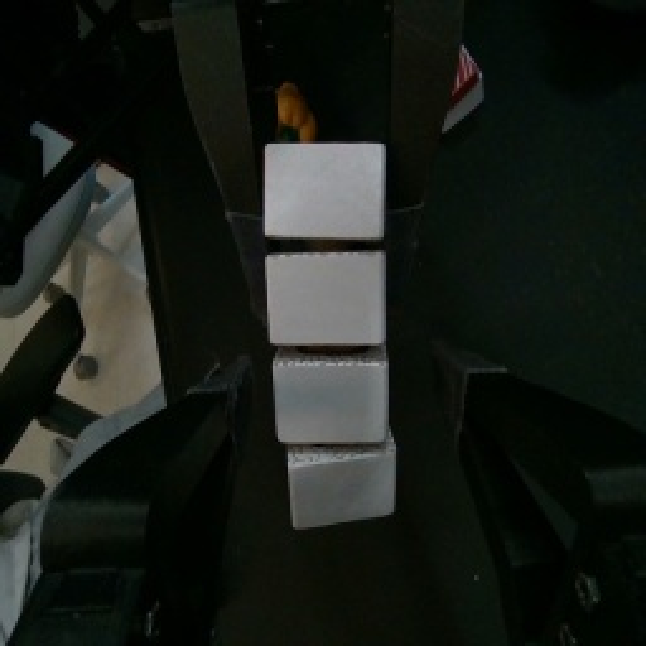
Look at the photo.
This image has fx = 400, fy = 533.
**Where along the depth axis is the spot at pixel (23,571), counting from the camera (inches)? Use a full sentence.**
Seen from the camera, the spot at pixel (23,571) lies at a depth of 17.3 in.

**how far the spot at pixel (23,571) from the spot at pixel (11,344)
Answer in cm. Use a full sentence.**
The 3D distance between the spot at pixel (23,571) and the spot at pixel (11,344) comes to 159.6 cm.

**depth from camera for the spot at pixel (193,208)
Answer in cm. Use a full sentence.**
The estimated depth of the spot at pixel (193,208) from the camera is 42.5 cm.

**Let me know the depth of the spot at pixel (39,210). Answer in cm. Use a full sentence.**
The z-distance from the camera to the spot at pixel (39,210) is 53.7 cm.

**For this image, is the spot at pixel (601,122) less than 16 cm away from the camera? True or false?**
false

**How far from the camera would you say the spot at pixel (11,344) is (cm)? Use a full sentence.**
Along the camera's viewing axis, the spot at pixel (11,344) is 167.4 cm out.

